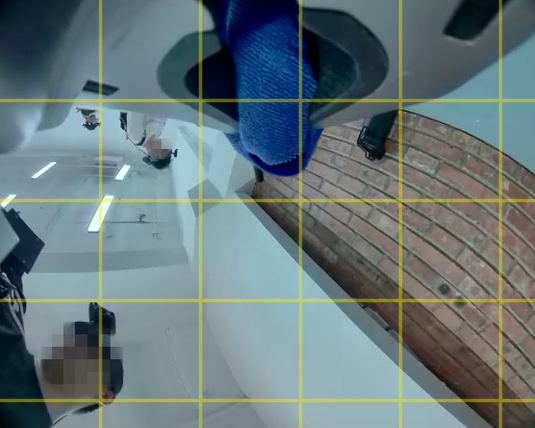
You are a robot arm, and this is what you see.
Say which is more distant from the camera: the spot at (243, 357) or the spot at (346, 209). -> spot at (243, 357)
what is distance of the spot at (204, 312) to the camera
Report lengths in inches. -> 67.6
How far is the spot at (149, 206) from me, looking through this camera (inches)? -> 116.2
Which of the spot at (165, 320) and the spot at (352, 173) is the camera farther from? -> spot at (165, 320)
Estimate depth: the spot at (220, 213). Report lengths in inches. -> 40.7
